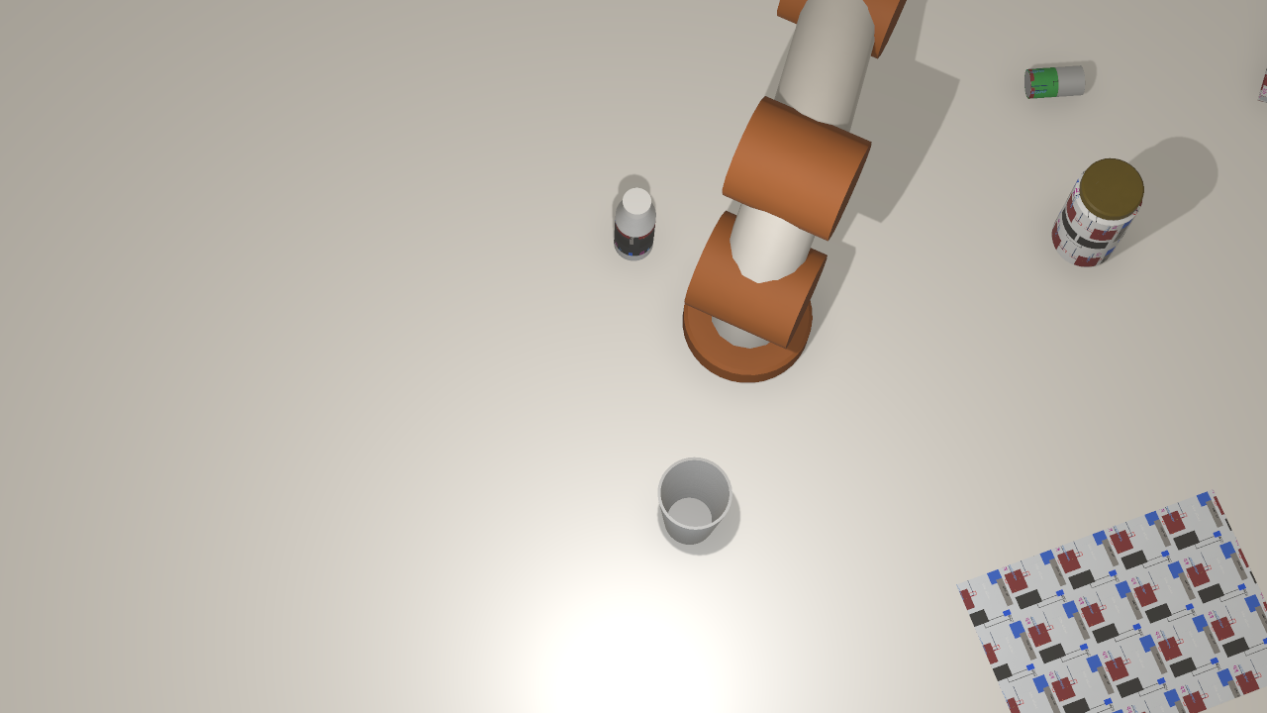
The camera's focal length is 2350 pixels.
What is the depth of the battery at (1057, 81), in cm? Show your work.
Real span: about 6.6 cm
Edges: (1024, 84), (1083, 80)
Span in pixels = sqrt((1083 - 1024)^2 + (84 - 80)^2) = 59 px
Distance = focal length * real span / span in pixels = 2350 * 6.6 / 59 = 262.9 cm
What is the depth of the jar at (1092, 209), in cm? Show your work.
Real span: about 6.9 cm
Edges: (1069, 195), (1126, 229)
Span in pixels = sqrt((1126 - 1069)^2 + (229 - 195)^2) = 66 px
Distance = focal length * real span / span in pixels = 2350 * 6.9 / 66 = 245.7 cm
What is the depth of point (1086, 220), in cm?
245.2
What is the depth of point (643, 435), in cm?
248.8
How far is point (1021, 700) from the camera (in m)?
2.409
